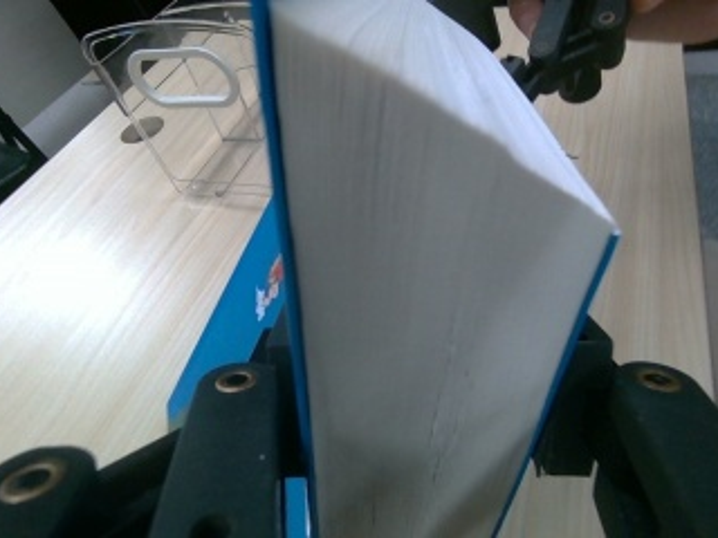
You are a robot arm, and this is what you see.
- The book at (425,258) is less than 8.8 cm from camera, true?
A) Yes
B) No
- A) Yes
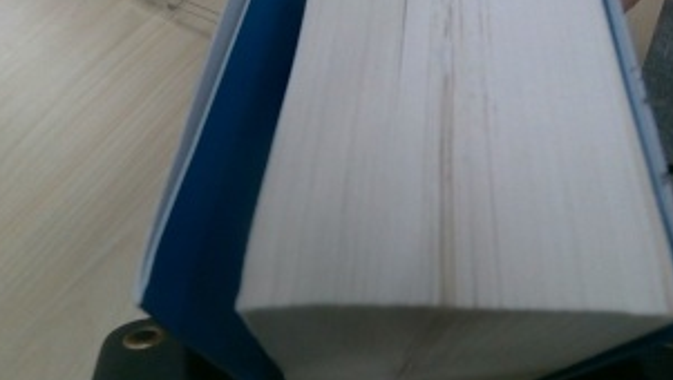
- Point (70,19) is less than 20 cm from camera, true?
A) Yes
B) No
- B) No
